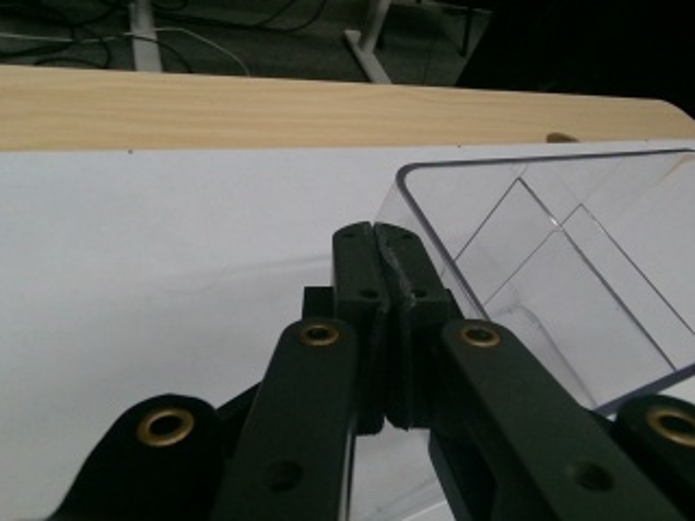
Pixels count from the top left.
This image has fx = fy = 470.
Q: Which one is closer to the lens, pixel 552,137 or pixel 239,346, in this image?
A: That would be pixel 239,346.
Q: Which one is closer to the lens, pixel 235,380 or pixel 20,51, in this image?
A: That would be pixel 235,380.
Q: Which one is closer to the lens, pixel 598,461 or pixel 20,207, in this image?
A: That would be pixel 598,461.
Q: How far is pixel 59,144 from where the picture was taken in m?
A: Close to 0.241 m.
Q: Next, the distance between pixel 59,144 and pixel 598,461. I need it in m.
A: It's about 0.271 m.
